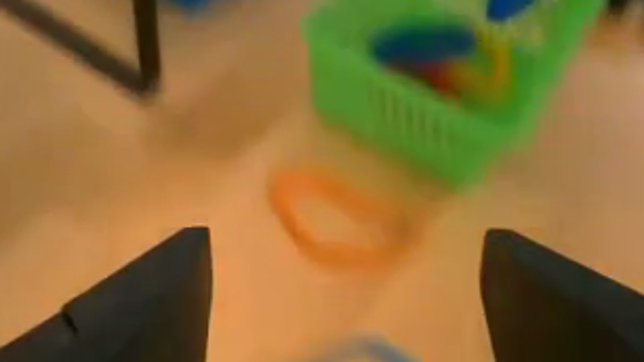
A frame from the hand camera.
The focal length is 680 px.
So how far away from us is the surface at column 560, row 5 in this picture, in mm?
393

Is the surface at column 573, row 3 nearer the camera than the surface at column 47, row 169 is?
No

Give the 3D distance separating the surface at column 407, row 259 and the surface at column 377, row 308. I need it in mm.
30

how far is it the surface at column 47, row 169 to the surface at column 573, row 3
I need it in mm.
297

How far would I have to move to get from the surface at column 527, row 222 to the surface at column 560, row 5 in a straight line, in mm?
136

